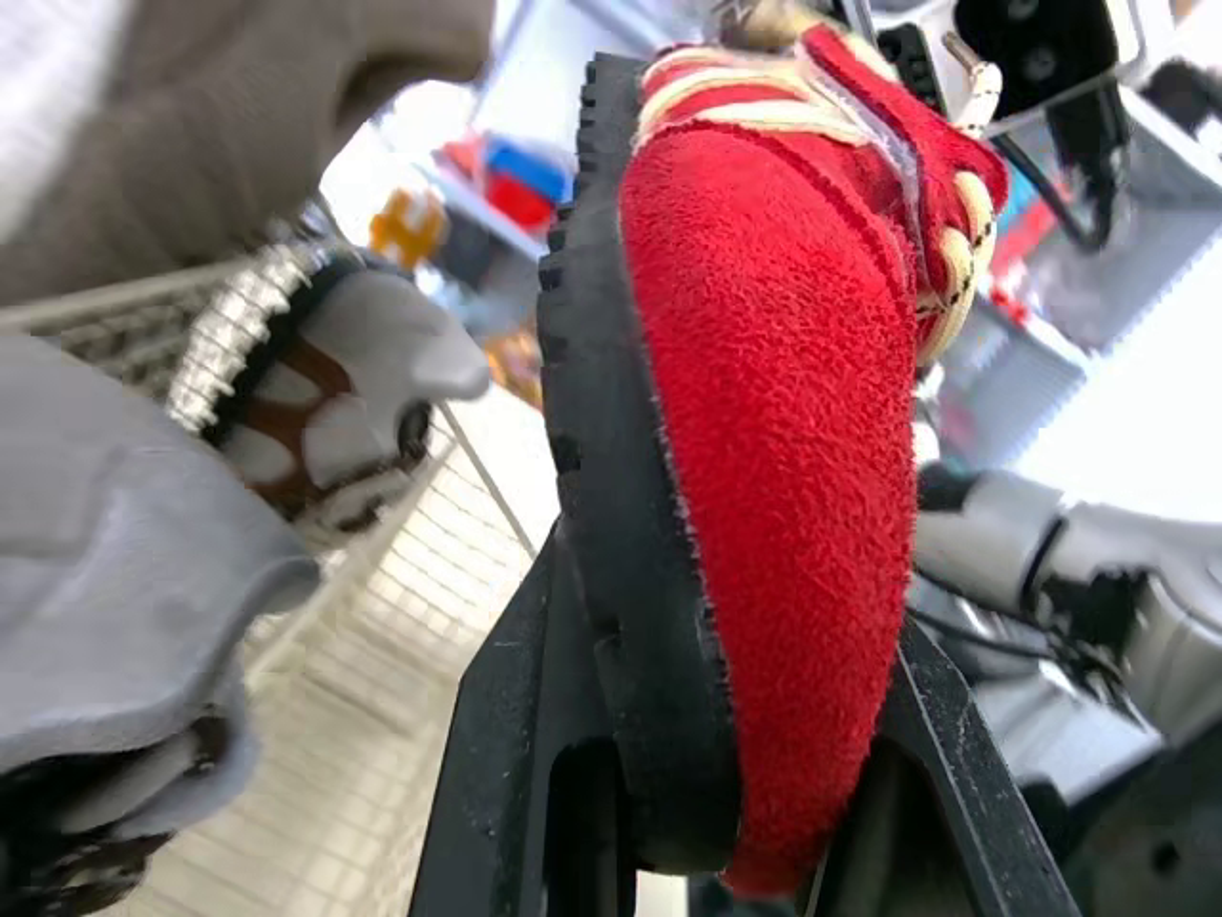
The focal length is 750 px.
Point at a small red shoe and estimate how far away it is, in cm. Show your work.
Pixel: (757, 272)
Endpoints: (547, 401), (913, 490)
Size in the image = √((913 - 547)² + (490 - 401)²) = 377 px
Real size ≈ 3.2 cm
Depth = focal length × real size / size in the image = 750 × 3.2 / 377 = 6.4 cm
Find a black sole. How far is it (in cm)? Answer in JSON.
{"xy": [652, 616], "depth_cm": 5.8}
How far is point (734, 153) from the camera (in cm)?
7.3
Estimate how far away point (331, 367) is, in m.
0.238
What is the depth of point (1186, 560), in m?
0.291
